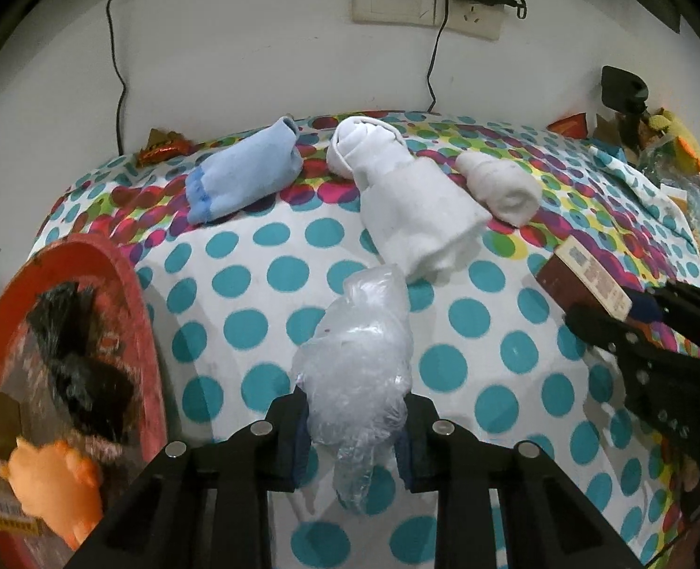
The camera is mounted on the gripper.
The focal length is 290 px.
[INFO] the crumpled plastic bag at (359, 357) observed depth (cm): 9
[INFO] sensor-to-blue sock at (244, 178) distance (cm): 18
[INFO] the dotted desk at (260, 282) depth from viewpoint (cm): 16
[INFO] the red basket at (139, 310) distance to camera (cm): 10
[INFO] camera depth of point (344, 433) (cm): 8
